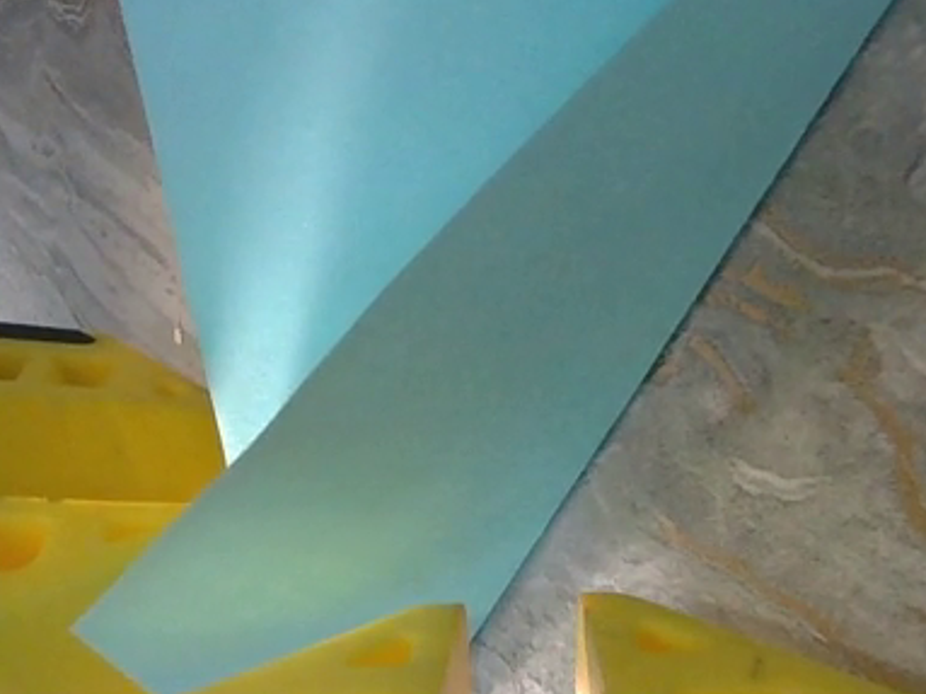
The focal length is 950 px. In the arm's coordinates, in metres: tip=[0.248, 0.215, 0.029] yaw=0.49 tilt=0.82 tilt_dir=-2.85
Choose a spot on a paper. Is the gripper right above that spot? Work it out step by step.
Paper: pixel (409, 465)
Spot straight below the gripper: (628, 577)
Offset right in the image ≈ -0.018 m
Offset up in the image ≈ 0.013 m
Image right, in the arm's axes = (cos(yaw), sin(yaw)) = (cos(0.49), sin(0.49)) = (0.882, 0.471)
Image up, in the arm's axes = (-sin(yaw), cos(yaw)) = (-0.471, 0.882)
Move = offset right × image right + offset up × image up = -0.018 × (0.882, 0.471) + 0.013 × (-0.471, 0.882) = (-0.022, 0.003) m
Goal = tip + move = (0.248, 0.215) + (-0.022, 0.003) = (0.226, 0.218) m
Distance to move = √((-0.022)² + 0.003²) = 0.022 m
Lined up (within 0.02 m)? 0.022 ≥ 0.02, so no
